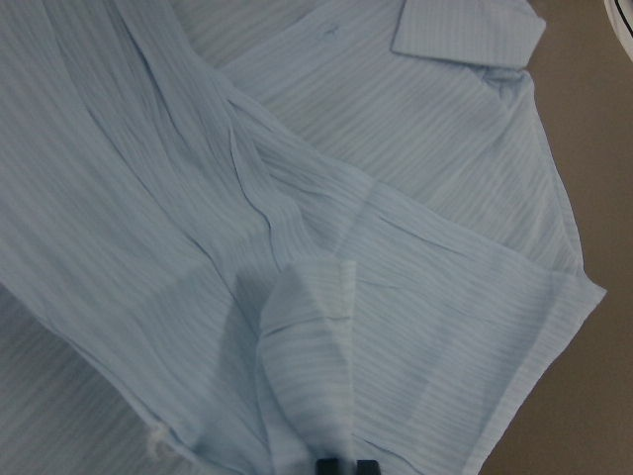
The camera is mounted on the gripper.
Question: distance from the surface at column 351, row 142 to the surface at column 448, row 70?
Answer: Around 8.7 cm.

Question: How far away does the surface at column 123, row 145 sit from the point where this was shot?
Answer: Around 20.6 cm.

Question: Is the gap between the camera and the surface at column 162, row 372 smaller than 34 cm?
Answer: Yep.

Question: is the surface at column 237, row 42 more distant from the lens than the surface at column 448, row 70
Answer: Nope.

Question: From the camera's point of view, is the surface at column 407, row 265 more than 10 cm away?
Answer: Yep.

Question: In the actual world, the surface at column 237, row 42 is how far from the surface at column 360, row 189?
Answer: Around 10.0 cm.

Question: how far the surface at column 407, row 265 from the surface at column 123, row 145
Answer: Around 16.4 cm.

